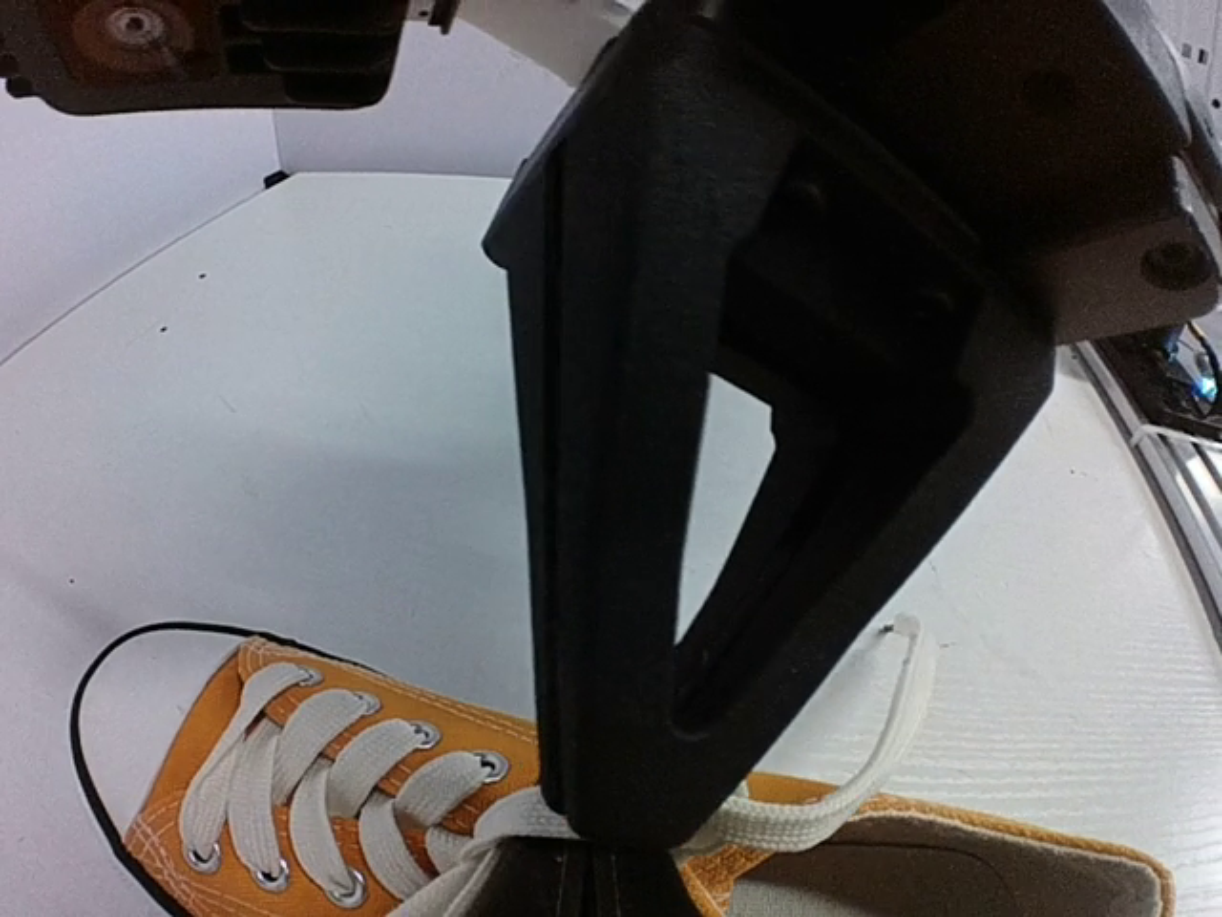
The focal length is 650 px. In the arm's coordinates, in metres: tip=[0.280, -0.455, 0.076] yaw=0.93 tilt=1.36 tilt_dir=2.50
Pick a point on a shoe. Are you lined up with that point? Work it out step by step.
Shoe: at (277, 778)
Spot straight below the gripper: (595, 775)
Offset right in the picture: about -0.065 m
Offset up in the picture: about 0.003 m
Picture right, in the arm's axes = (cos(yaw), sin(yaw)) = (cos(0.93), sin(0.93)) = (0.598, 0.802)
Picture up, in the arm's axes = (-sin(yaw), cos(yaw)) = (-0.802, 0.598)
Move = offset right * picture right + offset up * picture up = -0.065 * (0.598, 0.802) + 0.003 * (-0.802, 0.598) = (-0.041, -0.050) m
Goal = tip + move = (0.280, -0.455) + (-0.041, -0.050) = (0.239, -0.505) m
Length of the move = sqrt((-0.041)^2 + (-0.050)^2) = 0.065 m
Lined up (within 0.02 m)? 0.065 >= 0.02, so no
